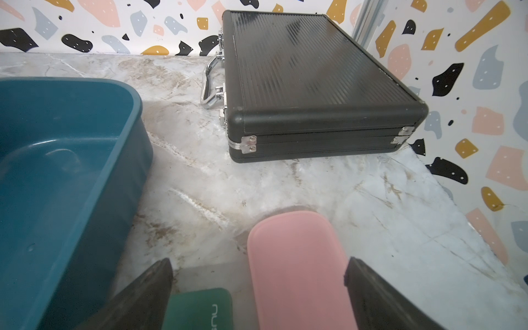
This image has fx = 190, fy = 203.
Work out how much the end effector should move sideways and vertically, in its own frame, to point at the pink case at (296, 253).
30 mm right / 47 mm down.
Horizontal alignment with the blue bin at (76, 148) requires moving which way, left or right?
Left.
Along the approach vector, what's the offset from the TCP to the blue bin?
About 122 mm.
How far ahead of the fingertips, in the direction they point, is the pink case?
About 48 mm.
